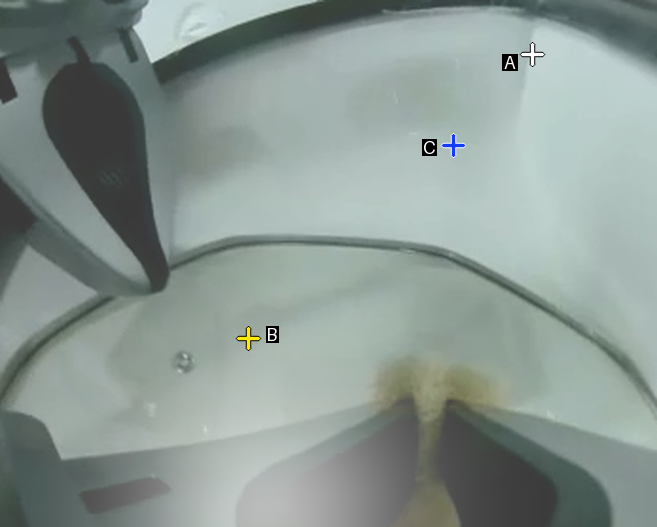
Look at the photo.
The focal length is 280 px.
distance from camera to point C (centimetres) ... 16.3
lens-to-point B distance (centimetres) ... 15.9
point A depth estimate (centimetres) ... 12.8
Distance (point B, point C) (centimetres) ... 16.7
